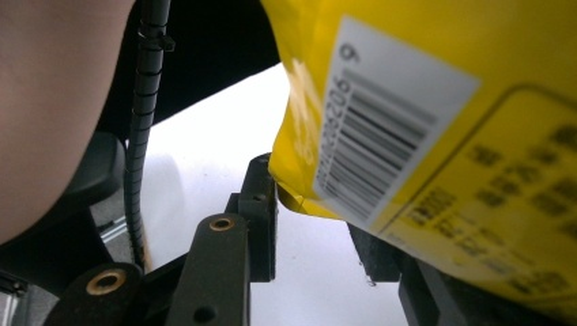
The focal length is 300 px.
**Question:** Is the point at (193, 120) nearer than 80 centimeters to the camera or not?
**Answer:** Yes.

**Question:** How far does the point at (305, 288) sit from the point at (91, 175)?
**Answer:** 18.5 centimeters.

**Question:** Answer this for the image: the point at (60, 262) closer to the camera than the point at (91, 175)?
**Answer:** No.

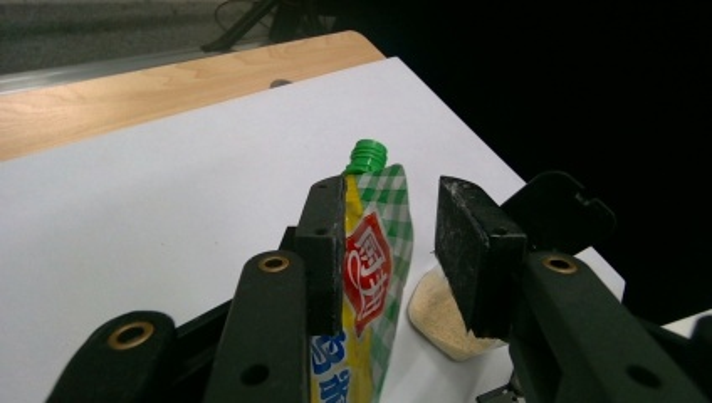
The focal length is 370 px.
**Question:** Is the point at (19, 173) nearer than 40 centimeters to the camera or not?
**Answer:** Yes.

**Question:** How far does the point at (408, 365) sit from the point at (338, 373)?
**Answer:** 21.8 centimeters.

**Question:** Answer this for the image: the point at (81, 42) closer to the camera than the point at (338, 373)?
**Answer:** No.

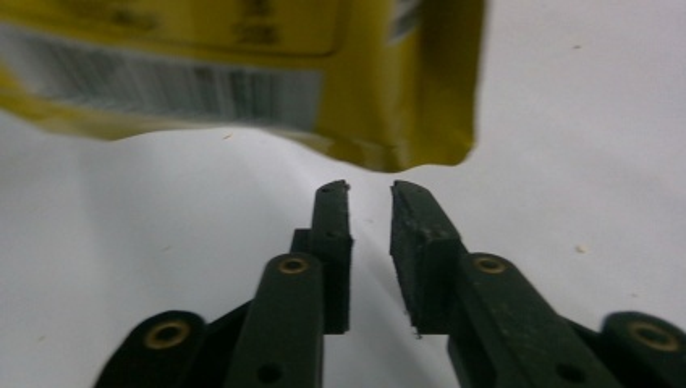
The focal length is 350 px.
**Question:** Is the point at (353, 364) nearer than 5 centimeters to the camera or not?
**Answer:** No.

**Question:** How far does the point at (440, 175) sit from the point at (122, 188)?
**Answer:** 15.1 centimeters.

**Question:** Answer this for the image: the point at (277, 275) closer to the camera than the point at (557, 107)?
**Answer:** Yes.

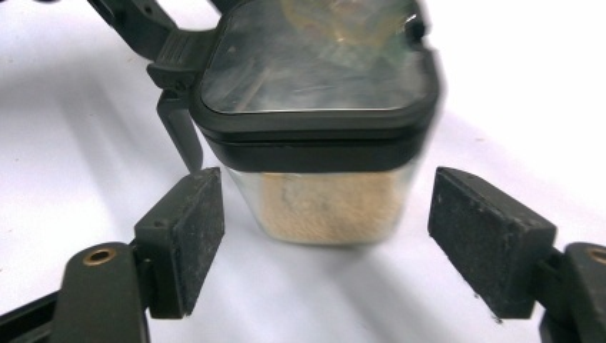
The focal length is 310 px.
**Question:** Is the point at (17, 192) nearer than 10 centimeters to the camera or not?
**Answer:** No.

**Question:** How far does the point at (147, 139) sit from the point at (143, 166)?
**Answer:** 2.3 centimeters.

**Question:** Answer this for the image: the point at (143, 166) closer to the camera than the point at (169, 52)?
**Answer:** No.

